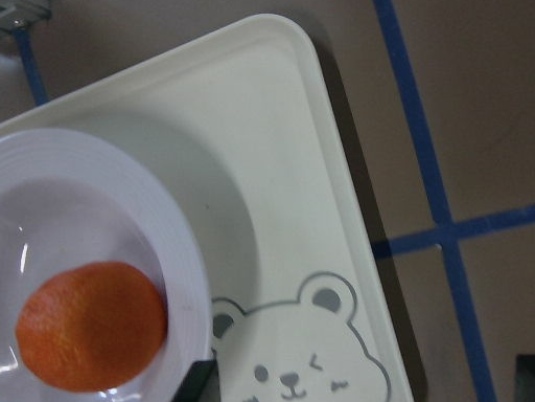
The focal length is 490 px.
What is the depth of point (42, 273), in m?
0.322
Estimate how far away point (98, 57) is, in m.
0.319
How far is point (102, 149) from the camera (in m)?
0.279
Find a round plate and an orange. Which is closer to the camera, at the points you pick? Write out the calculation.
Round plate: at (73, 203), depth ~ 30.2 cm
Orange: at (90, 329), depth ~ 24.5 cm
Compare the depths: 24.5 < 30.2
Closer to the camera: orange
